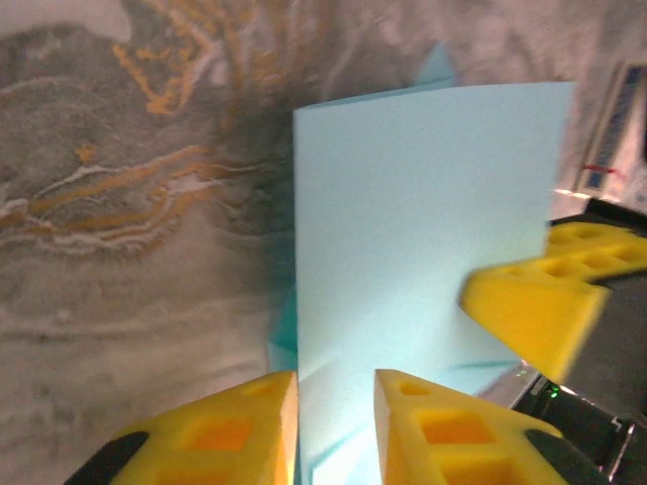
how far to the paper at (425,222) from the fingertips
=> 5.4 cm.
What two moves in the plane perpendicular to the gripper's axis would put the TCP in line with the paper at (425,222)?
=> Right 2.7 cm and up 2.7 cm.
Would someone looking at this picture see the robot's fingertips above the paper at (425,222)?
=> No.
